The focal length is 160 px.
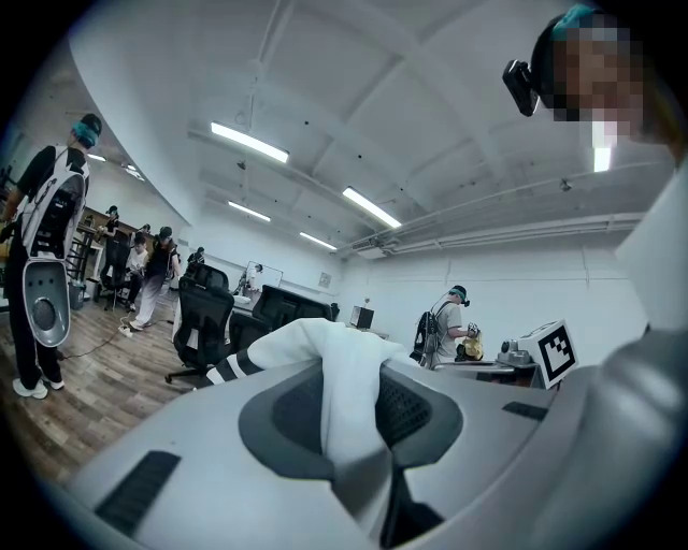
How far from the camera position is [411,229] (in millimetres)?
3896

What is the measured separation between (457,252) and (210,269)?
162.54 inches

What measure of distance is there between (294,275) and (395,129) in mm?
5195

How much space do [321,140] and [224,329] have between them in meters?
3.254

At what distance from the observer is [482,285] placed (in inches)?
99.21

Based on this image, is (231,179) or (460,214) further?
(231,179)

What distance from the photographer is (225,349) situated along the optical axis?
120.6 centimetres

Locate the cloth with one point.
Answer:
(346,360)

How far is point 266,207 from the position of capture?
4626 mm

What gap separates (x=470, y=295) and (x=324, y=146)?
396.8 cm

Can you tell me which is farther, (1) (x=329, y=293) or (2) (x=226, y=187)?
(1) (x=329, y=293)

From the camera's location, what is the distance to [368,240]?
4.704 meters

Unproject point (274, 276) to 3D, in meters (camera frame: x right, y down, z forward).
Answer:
(-2.504, 0.026, 5.446)

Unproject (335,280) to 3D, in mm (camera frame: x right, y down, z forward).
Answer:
(-396, 204, 6494)

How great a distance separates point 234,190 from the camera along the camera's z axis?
4.072 metres

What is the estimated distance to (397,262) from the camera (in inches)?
182.56

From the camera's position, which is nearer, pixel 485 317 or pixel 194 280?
pixel 194 280

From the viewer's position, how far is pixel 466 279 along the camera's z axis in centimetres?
282.3
